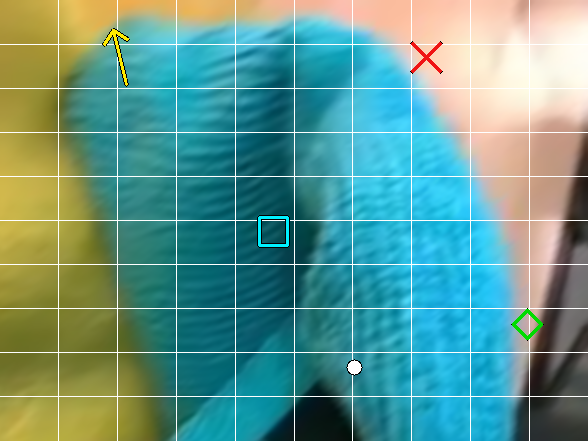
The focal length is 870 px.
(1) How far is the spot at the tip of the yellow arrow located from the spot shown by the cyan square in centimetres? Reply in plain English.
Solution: About 6 cm apart.
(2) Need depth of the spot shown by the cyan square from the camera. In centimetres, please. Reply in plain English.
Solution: Estimated at 14 cm.
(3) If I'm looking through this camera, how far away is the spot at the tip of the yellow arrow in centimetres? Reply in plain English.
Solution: Close to 17 cm.
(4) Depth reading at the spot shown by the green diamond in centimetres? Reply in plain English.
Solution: Approximately 37 cm.
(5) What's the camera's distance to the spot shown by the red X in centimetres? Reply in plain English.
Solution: I'd say 30 cm.
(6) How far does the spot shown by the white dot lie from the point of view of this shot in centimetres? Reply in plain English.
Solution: Estimated at 8 cm.
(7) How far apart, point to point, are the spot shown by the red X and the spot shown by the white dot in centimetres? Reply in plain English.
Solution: About 23 cm.
